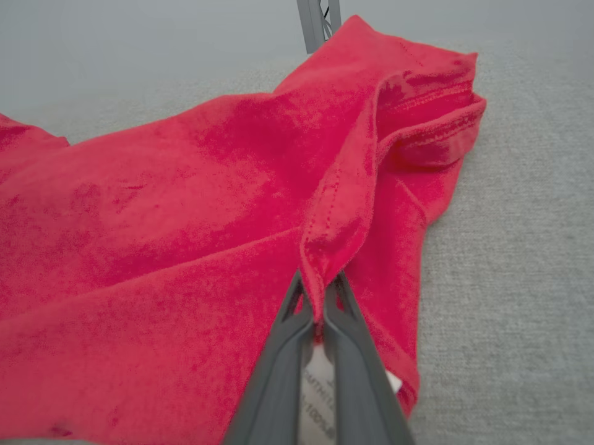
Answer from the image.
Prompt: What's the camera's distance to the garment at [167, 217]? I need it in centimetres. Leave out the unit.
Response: 14.5

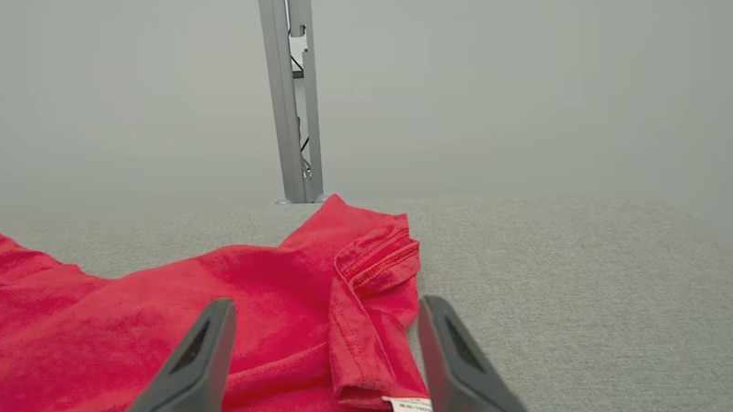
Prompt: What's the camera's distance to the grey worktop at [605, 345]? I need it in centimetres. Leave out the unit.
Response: 27.8

